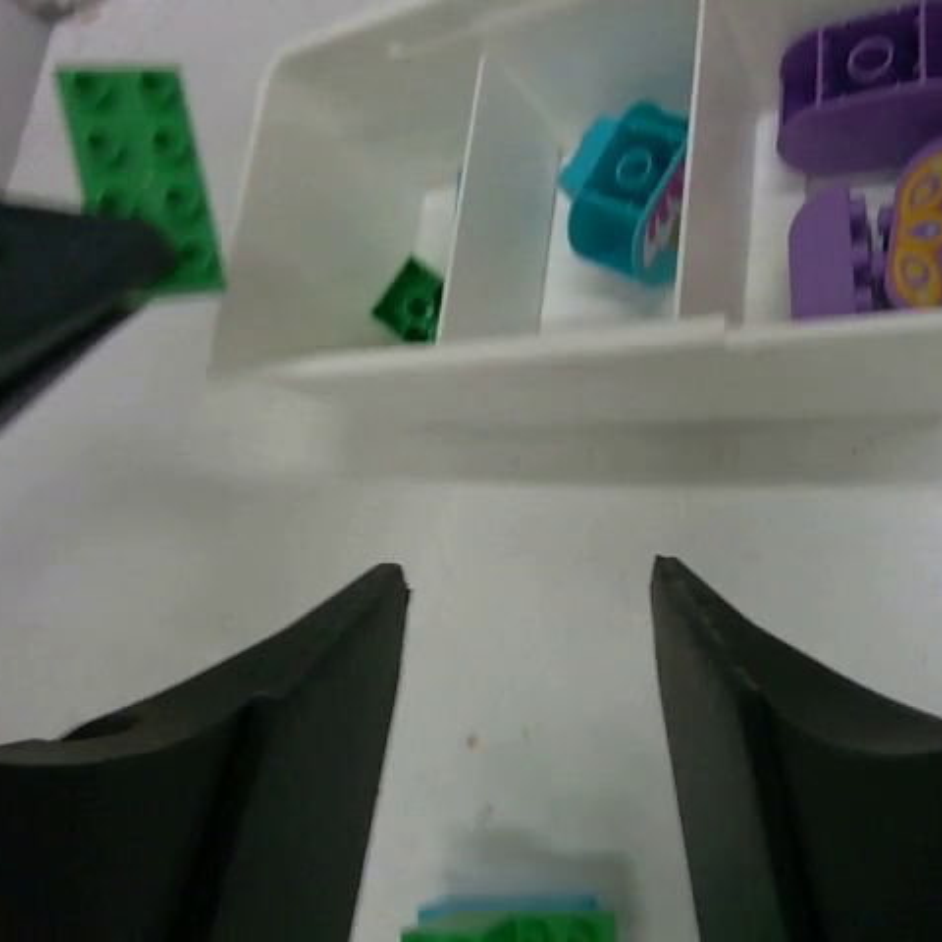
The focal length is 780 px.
[request] Moving from the divider seen at [497, 269] to the green lego seen at [140, 167], does the horizontal pixel coordinate increase?
[reply] no
[request] Told to pick the object farther left in the photo, which should the robot choose: the green lego seen at [140, 167] or the divider seen at [497, 269]?
[reply] the green lego
